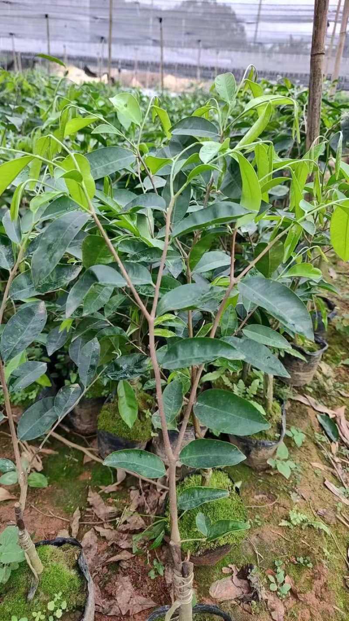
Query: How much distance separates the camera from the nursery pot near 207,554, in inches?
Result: 34.9
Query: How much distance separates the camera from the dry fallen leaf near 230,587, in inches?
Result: 36.2
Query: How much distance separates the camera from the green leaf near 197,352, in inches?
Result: 21.4
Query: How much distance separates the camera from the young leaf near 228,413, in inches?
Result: 22.5
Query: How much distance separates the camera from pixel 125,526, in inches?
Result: 40.7
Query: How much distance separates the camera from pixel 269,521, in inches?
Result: 41.1
